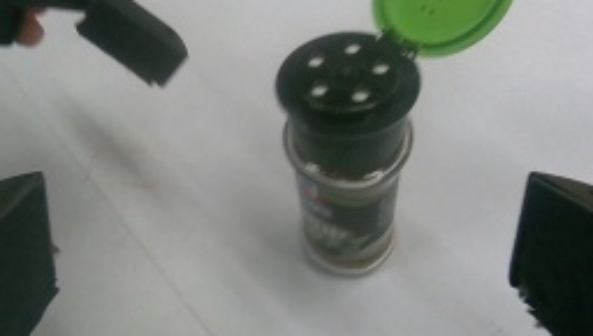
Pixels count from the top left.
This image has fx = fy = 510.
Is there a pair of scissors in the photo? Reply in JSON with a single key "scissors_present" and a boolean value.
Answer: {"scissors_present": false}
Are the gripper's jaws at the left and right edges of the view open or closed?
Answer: Open
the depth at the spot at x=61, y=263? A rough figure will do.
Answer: approx. 24 cm
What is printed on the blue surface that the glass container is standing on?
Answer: The surface under the container is white, not blue.
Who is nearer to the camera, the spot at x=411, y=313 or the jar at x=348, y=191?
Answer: the jar at x=348, y=191
